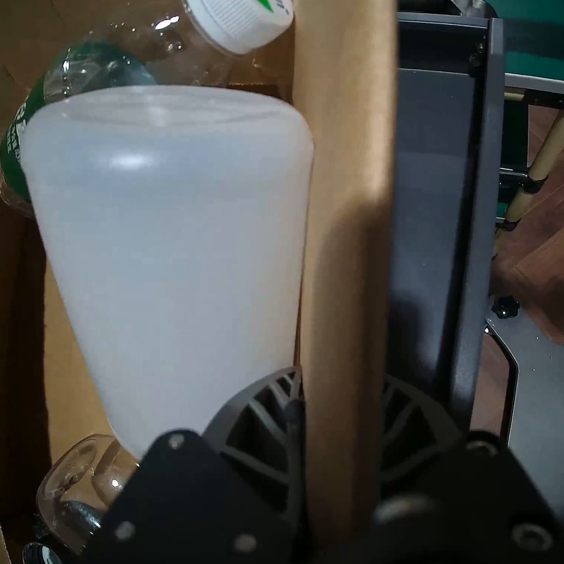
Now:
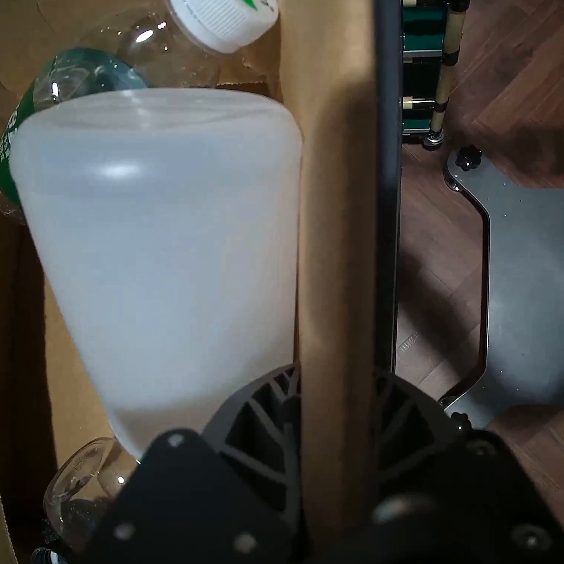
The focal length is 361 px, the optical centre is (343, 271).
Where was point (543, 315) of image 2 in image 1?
[557, 477]
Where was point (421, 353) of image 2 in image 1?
hidden
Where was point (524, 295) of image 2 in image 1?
[541, 454]
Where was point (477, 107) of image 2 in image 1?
[518, 254]
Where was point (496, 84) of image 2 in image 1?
[538, 236]
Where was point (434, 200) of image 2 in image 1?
hidden
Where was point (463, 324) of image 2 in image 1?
hidden
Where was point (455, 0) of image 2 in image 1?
[528, 183]
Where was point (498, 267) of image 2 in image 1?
[519, 420]
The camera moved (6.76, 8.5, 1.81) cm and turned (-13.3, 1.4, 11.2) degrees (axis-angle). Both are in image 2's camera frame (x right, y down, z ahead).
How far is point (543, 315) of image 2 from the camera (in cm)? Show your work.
In image 1: (557, 477)
Lens distortion: too large to triangulate
Estimated depth ≈ 87.7 cm
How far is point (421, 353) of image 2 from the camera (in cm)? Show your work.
In image 1: hidden, so can't triangulate
Estimated depth ≈ 98.9 cm
